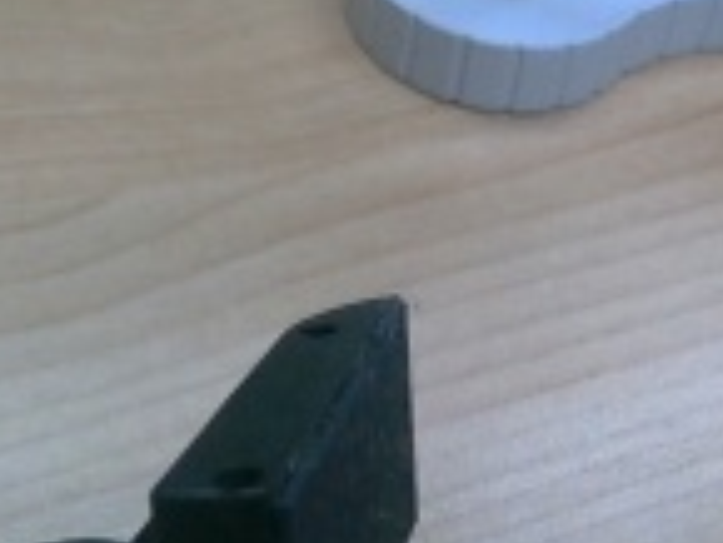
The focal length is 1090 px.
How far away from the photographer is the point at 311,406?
84 millimetres

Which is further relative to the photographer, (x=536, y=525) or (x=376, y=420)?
(x=536, y=525)

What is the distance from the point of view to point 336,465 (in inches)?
3.23

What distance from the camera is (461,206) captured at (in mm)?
193

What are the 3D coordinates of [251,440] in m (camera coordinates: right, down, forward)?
(-0.007, 0.012, 0.080)

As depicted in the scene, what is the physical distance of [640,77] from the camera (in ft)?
0.715

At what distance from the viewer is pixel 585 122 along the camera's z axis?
0.209m

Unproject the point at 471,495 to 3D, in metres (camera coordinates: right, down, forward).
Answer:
(0.016, 0.033, 0.159)

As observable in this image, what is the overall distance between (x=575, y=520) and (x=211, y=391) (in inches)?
2.25

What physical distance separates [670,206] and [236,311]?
81 millimetres

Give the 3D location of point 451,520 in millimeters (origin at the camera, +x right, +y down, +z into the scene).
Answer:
(13, 36, 156)

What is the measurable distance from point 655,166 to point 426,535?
8.9 centimetres

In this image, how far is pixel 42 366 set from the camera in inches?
6.63

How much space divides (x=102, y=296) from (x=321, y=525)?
0.105 meters

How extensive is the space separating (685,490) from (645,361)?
0.079ft

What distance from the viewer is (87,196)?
0.188m

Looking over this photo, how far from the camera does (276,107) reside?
20.4 cm

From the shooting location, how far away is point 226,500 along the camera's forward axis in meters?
0.073
